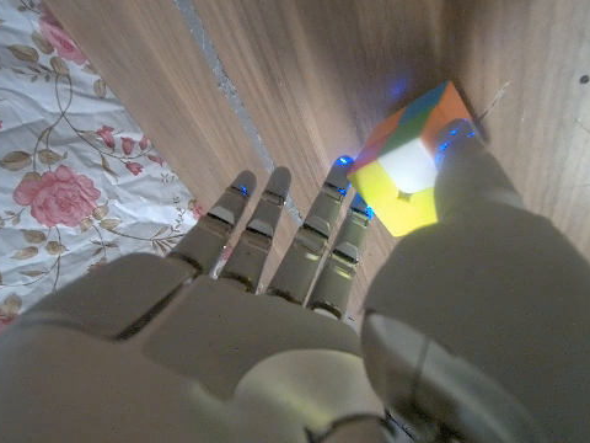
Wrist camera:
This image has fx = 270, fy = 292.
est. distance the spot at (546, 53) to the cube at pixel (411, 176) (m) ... 0.07
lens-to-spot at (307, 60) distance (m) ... 0.19
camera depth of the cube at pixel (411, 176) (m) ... 0.13
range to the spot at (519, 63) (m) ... 0.13
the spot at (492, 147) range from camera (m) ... 0.16
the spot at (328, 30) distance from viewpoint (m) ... 0.17
